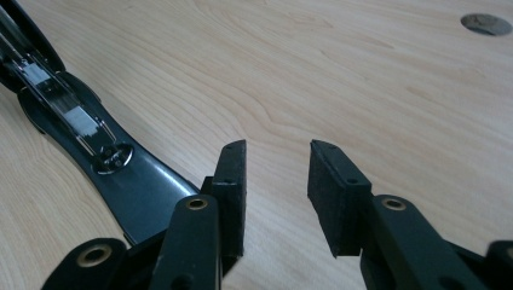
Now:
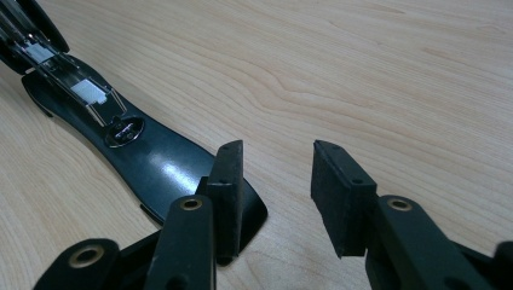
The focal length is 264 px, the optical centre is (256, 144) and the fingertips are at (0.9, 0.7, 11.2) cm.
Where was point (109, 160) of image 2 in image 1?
[96, 186]
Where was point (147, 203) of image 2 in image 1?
[128, 234]
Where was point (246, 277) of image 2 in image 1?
out of view
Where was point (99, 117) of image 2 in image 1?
[89, 147]
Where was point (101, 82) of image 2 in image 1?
[92, 112]
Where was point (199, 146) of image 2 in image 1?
[183, 178]
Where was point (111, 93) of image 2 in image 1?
[102, 126]
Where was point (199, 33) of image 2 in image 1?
[194, 54]
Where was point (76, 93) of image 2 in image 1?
[68, 121]
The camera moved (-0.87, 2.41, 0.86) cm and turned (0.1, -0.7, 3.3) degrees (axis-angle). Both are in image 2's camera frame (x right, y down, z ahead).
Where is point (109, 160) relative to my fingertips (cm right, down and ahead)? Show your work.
Match in image 1: (96, 186)
Lens distortion: small
Without the rotation = (96, 186) rotated by (-0.1, 0.7, -3.3) degrees = (103, 195)
Shift in y = 195 - 160 = 35 px
Pixels from centre = 195 - 144 = 51 px
Depth = (focal length · move down - pixels from centre · move ahead) / shift = (264 · 2.41 - 51 · 0.86) / 35 = (636.24 - 43.86) / 35 = 592.38 / 35 = 16.9 cm
Right of the camera = (x - centre x) · depth / focal length = (109 - 256) · 16.9 / 264 = -9.4 cm
Down from the camera = (y - centre y) · depth / focal length = (160 - 144) · 16.9 / 264 = 1.0 cm
From the fingertips = (right, down, depth) - fingertips = (-9.4, 1.0, 16.9) - (0.9, 0.7, 11.2) = (-10.3, 0.3, 5.7) cm
Would the fingertips close on that exact spot? no
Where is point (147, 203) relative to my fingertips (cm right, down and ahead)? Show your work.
Match in image 1: (128, 234)
Lens distortion: small
Without the rotation = (128, 234) rotated by (-0.1, 0.7, -3.3) degrees = (137, 241)
Shift in y = 241 - 203 = 38 px
Pixels from centre = 241 - 144 = 97 px
Depth = (focal length · move down - pixels from centre · move ahead) / shift = (264 · 2.41 - 97 · 0.86) / 38 = (636.24 - 83.42) / 38 = 552.82 / 38 = 14.5 cm
Right of the camera = (x - centre x) · depth / focal length = (147 - 256) · 14.5 / 264 = -6.0 cm
Down from the camera = (y - centre y) · depth / focal length = (203 - 144) · 14.5 / 264 = 3.2 cm
From the fingertips = (right, down, depth) - fingertips = (-6.0, 3.2, 14.5) - (0.9, 0.7, 11.2) = (-6.9, 2.5, 3.3) cm
Would the fingertips close on that exact spot? no
